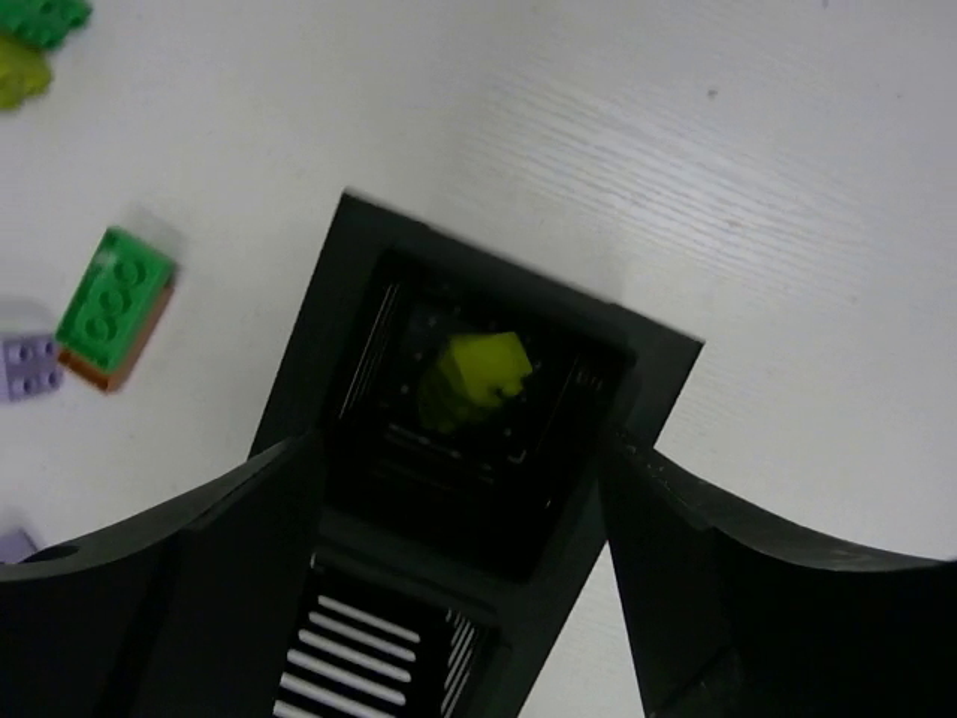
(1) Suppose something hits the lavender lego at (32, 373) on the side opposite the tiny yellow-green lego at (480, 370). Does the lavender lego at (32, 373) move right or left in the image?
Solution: right
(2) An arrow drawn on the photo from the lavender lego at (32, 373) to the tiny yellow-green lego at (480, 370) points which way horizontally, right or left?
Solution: right
